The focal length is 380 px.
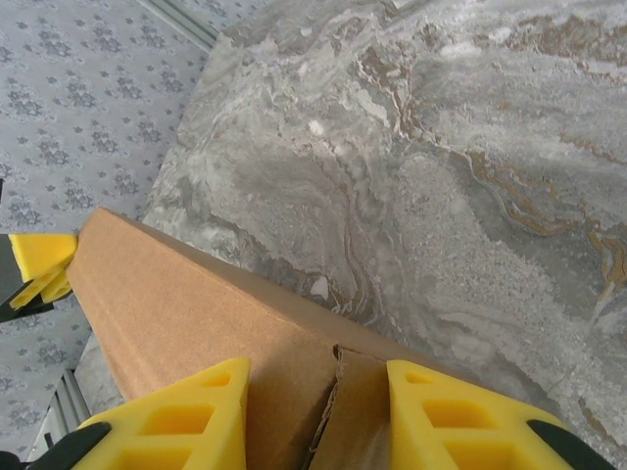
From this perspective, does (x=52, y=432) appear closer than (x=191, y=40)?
Yes

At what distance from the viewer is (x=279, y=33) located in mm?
556

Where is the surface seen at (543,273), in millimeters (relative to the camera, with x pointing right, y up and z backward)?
(123, -21, -204)

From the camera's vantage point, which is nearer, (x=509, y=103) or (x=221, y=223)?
(x=509, y=103)

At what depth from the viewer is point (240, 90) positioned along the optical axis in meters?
0.58

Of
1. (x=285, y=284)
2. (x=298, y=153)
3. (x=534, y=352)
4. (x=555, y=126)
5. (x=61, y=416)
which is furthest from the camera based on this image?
(x=61, y=416)

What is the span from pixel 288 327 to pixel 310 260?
242 millimetres

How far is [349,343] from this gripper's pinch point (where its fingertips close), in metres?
0.01

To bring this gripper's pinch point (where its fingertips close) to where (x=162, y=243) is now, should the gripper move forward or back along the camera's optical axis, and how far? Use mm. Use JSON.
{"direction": "forward", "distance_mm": 86}

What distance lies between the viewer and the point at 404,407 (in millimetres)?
70

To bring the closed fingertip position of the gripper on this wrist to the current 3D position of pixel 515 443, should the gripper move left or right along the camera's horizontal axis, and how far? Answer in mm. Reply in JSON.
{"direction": "right", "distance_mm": 30}

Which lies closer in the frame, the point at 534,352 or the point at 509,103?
the point at 534,352

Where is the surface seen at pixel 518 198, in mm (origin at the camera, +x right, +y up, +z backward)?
(122, 22, -228)

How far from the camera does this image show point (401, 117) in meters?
0.32

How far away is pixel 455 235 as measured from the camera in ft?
0.82

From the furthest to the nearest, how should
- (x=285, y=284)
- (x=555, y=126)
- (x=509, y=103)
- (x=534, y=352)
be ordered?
(x=285, y=284)
(x=509, y=103)
(x=555, y=126)
(x=534, y=352)

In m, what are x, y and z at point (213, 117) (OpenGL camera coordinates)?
(-0.166, 0.192, -0.624)

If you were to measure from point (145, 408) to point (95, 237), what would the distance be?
221 mm

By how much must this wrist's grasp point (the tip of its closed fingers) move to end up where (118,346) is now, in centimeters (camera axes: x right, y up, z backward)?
(-8.7, -1.3, -7.2)

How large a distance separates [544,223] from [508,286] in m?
0.04

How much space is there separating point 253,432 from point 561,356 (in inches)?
6.63

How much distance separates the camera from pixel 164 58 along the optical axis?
2.534 ft

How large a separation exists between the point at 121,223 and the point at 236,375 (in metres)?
0.18

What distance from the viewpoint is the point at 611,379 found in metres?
0.17

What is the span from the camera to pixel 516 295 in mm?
210

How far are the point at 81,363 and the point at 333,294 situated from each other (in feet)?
1.95

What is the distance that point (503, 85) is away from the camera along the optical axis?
0.26 meters
